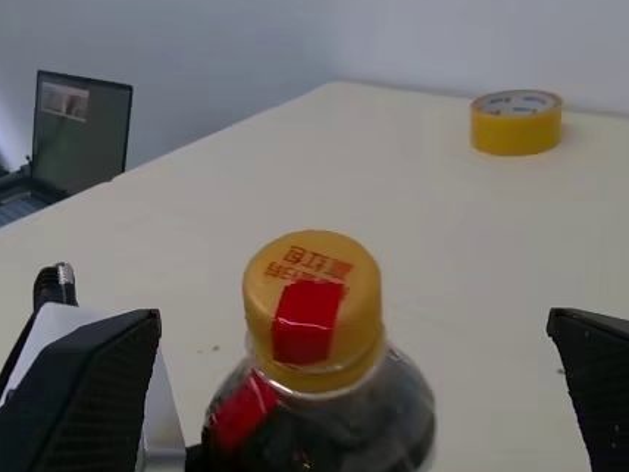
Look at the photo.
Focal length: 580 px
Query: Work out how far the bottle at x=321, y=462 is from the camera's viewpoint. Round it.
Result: 5 in
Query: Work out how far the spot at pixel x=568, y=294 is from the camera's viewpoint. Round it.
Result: 15 in
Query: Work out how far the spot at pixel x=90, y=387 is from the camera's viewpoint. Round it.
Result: 3 in
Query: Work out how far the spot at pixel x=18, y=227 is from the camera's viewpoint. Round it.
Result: 23 in
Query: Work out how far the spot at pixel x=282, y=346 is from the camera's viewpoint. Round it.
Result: 4 in
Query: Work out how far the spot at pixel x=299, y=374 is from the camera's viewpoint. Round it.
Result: 5 in
